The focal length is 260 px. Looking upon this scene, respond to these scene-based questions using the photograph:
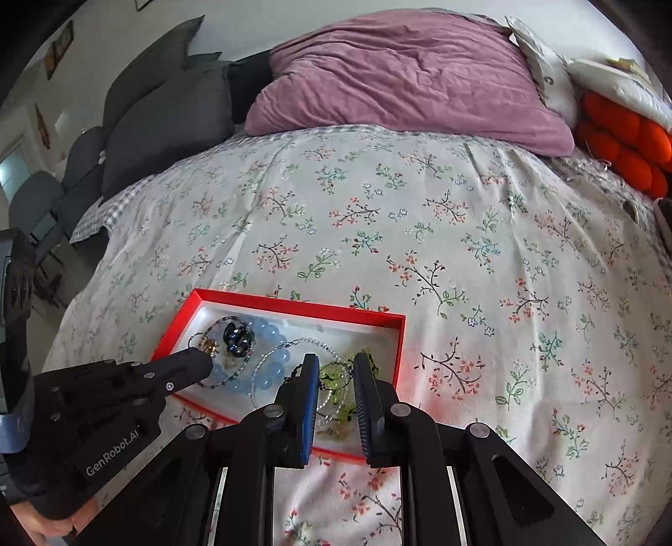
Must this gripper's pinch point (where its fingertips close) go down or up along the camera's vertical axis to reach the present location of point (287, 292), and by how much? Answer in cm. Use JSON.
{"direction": "up", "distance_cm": 4.0}

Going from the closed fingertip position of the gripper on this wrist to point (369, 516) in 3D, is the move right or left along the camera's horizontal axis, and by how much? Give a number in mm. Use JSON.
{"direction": "right", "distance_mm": 20}

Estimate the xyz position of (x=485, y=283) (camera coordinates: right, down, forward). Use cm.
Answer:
(14.3, -1.2, 22.1)

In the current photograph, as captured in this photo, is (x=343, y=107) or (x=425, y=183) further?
(x=343, y=107)

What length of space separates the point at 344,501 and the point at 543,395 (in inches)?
6.82

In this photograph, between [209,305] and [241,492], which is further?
[209,305]

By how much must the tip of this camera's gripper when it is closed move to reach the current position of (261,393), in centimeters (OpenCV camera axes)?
(-4.9, 2.6, 2.3)

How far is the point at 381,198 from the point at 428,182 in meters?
0.069

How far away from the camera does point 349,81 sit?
43.3 cm

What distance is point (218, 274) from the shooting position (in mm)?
277

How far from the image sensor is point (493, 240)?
24.7 centimetres

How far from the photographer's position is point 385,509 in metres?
0.126

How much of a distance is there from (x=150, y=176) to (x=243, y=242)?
2.350 feet

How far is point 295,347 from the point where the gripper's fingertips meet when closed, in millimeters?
51

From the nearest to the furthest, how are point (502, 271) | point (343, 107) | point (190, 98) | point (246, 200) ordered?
1. point (502, 271)
2. point (246, 200)
3. point (343, 107)
4. point (190, 98)

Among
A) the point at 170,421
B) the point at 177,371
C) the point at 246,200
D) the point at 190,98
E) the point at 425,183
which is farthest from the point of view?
the point at 190,98

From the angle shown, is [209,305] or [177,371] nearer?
[177,371]

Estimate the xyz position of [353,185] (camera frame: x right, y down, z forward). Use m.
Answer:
(0.022, -0.146, 0.320)

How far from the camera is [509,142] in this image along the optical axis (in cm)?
39.8

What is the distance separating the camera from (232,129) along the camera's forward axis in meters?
0.655

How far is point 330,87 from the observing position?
1.450ft

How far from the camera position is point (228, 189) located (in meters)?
0.366

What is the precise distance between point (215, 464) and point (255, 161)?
453 mm

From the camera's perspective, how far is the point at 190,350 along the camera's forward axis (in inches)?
5.71

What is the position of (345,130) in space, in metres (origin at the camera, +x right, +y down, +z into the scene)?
(0.017, -0.315, 0.422)

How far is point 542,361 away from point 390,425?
0.607ft

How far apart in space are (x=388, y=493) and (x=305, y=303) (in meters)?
0.144
